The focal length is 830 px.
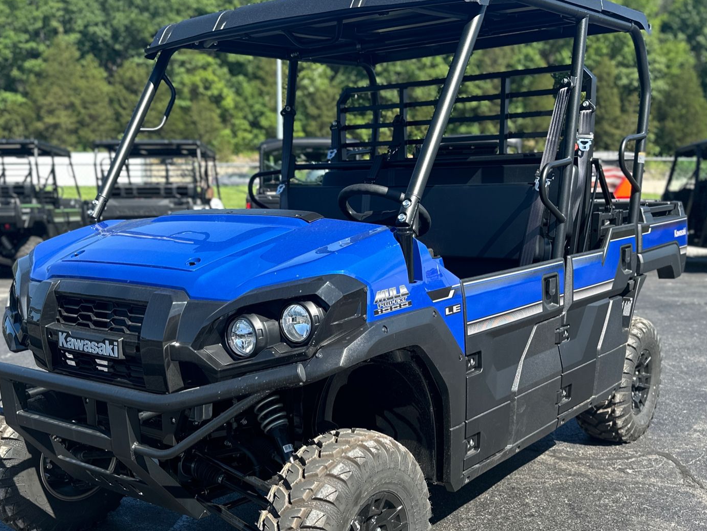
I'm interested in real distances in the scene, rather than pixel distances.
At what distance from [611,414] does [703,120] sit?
5944 cm

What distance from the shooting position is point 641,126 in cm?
449

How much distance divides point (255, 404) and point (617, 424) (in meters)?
2.72

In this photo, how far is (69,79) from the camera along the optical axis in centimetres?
5788

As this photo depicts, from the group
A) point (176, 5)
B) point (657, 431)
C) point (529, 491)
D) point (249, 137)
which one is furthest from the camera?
point (176, 5)

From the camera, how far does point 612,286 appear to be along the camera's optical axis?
4.33 meters

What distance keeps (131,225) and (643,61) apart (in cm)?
282

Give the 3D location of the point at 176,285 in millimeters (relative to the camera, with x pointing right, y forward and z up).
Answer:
(-564, 2650, -65)

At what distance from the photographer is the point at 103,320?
2804 mm

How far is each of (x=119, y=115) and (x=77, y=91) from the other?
3.30m

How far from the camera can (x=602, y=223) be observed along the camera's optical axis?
4333mm

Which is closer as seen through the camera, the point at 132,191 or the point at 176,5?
the point at 132,191

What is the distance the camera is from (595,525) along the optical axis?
389cm

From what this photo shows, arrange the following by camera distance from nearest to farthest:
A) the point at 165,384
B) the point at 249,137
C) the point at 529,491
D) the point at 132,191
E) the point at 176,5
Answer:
the point at 165,384 < the point at 529,491 < the point at 132,191 < the point at 249,137 < the point at 176,5

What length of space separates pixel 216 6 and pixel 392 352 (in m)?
82.7

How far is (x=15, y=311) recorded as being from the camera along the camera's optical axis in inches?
128

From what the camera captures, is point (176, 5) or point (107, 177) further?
point (176, 5)

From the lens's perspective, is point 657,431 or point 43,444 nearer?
point 43,444

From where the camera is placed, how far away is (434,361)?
3.01 meters

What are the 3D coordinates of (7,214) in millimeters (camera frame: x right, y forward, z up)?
(-5089, 12252, 749)

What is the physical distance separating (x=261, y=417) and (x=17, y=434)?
1172 millimetres

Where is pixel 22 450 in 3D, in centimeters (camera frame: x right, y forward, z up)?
(-139, 345, -78)

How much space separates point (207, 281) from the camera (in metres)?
2.62
